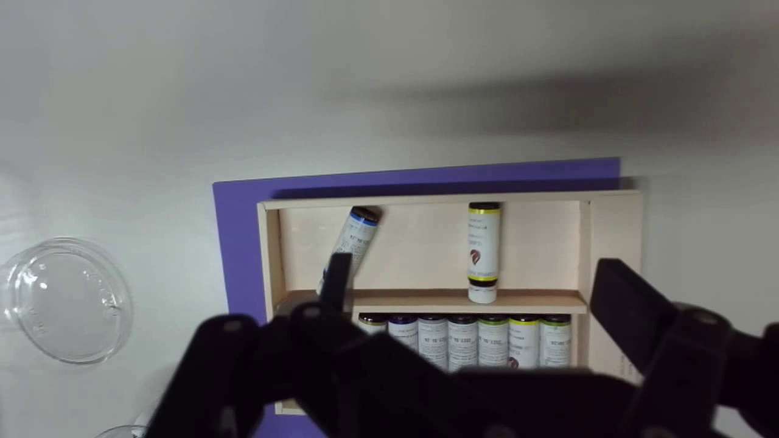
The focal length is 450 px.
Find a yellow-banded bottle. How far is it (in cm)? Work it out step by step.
Location: (484, 243)
Endpoints: (484, 202), (484, 303)
Size in the image = 303 - 202 = 101 px
Physical size: about 7.9 cm
Depth = focal length * physical size / size in the image = 450 * 7.9 / 101 = 35.2 cm
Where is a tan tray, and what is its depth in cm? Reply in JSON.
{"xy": [613, 243], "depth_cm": 32.6}
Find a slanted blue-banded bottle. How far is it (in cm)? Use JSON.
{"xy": [356, 236], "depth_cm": 34.4}
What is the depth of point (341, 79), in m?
0.35
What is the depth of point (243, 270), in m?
0.39
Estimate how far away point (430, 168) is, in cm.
35.7
